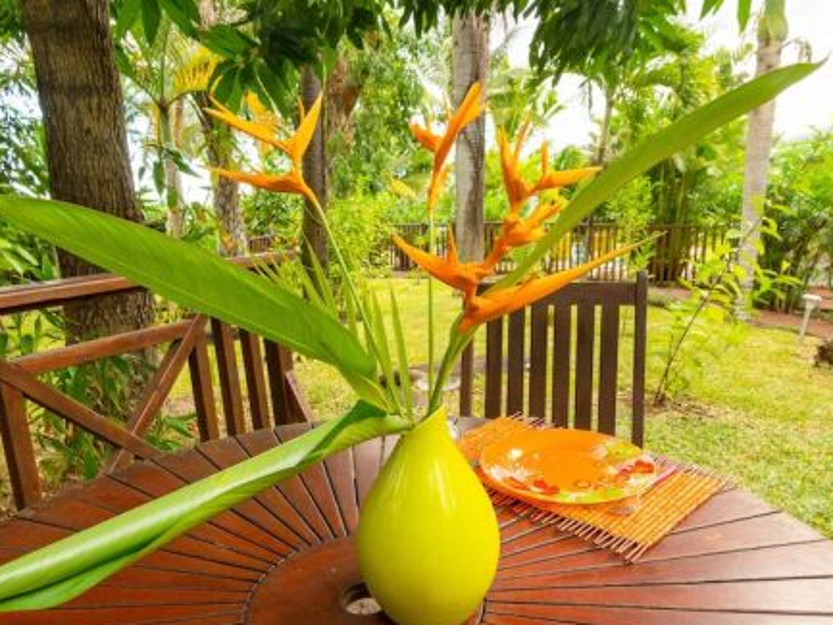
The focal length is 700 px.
Let me know the depth of the green vase at [428, 533].
Answer: The camera sees the green vase at [428, 533] at a depth of 85.9cm.
